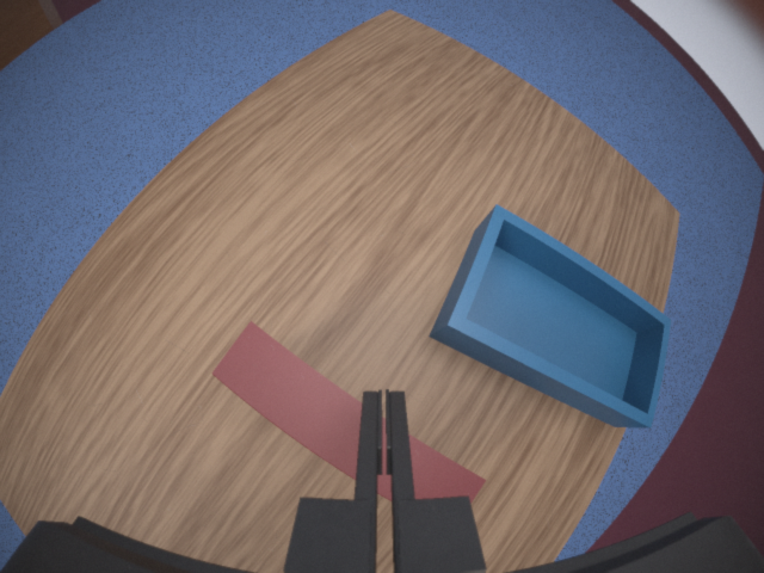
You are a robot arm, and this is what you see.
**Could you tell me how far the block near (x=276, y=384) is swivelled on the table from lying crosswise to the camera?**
34 degrees

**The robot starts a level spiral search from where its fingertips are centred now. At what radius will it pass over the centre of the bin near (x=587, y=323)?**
144 mm

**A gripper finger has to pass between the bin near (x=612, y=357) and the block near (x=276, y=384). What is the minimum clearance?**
59 mm

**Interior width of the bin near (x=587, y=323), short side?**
71 mm

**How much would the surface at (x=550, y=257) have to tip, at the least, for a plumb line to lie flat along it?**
0 degrees

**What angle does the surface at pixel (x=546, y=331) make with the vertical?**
90 degrees

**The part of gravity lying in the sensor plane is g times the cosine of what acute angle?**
71 degrees

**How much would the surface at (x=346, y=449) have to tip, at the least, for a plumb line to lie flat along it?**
90 degrees

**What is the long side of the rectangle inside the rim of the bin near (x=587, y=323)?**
156 mm

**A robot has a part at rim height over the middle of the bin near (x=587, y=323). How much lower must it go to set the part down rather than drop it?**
32 mm

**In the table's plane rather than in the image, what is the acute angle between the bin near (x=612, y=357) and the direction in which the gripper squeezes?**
27 degrees

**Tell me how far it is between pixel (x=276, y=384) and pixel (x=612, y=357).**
240 mm

